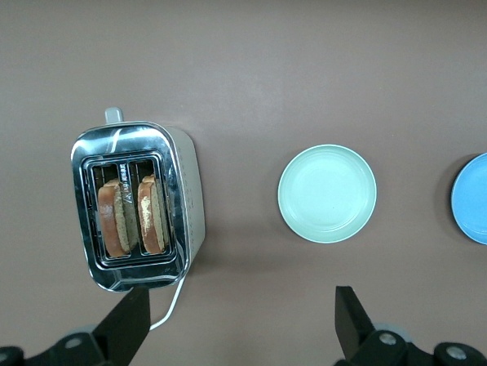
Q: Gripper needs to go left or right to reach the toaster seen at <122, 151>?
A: left
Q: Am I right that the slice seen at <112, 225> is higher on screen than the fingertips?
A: yes
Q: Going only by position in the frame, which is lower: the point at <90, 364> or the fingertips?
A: the point at <90, 364>
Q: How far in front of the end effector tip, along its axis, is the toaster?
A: 28.7 centimetres
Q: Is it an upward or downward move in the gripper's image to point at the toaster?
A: up
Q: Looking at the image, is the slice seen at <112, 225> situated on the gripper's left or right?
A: left
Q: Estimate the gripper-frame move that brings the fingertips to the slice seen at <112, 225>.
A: left by 18.9 centimetres; down by 2.8 centimetres; forward by 24.9 centimetres
